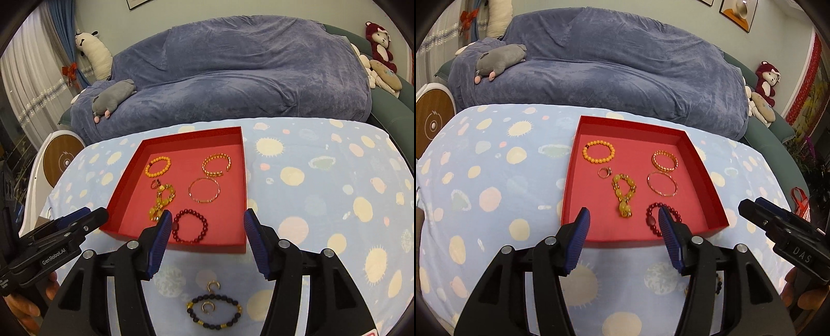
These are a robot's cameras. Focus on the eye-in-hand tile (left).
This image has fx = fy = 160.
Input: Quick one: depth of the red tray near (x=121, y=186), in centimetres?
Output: approximately 29.5 cm
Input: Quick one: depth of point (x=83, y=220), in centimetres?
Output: approximately 12.4 cm
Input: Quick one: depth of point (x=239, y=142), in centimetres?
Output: approximately 34.9 cm
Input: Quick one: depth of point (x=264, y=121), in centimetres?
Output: approximately 40.3 cm
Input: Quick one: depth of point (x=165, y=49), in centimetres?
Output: approximately 103.3 cm
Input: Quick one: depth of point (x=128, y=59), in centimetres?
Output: approximately 112.7 cm
